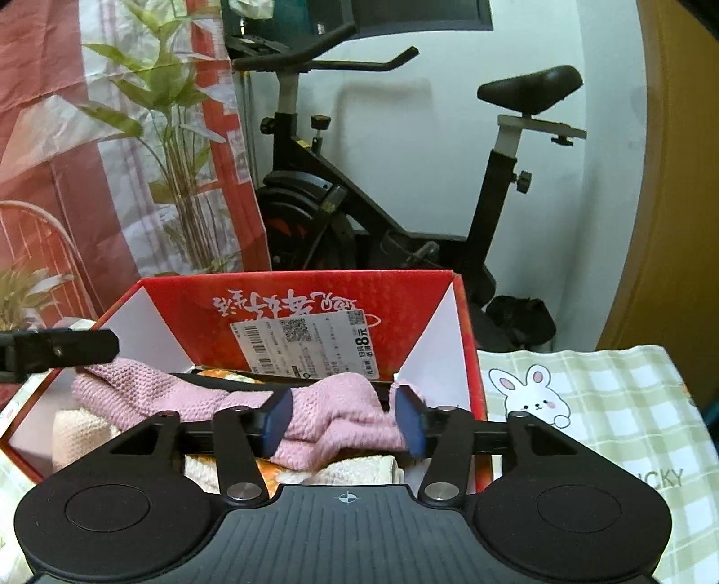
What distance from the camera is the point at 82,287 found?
1.694 feet

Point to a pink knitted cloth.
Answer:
(333, 418)

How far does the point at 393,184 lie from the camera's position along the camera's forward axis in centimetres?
106.6

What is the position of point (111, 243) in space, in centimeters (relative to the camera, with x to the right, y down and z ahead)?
(-47.3, -14.3, 55.7)

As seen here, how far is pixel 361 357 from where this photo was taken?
0.976 feet

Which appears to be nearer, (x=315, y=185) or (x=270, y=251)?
(x=315, y=185)

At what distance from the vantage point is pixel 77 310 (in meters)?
0.512

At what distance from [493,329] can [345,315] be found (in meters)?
0.730

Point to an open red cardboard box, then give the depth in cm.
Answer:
[315,297], 27.3 cm

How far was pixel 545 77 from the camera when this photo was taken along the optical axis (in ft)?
1.392

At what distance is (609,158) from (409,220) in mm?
701

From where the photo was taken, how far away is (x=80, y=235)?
0.486 m

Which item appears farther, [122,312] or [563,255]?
[563,255]

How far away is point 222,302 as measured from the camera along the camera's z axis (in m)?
0.296

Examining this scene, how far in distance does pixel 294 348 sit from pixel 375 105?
0.969 metres

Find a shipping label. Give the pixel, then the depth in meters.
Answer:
[310, 346], 0.301 meters

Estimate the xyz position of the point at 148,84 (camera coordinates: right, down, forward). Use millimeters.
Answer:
(-417, -491, 503)

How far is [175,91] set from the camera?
564 millimetres

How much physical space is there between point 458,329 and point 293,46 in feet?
4.501

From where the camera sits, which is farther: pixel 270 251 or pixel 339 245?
pixel 270 251
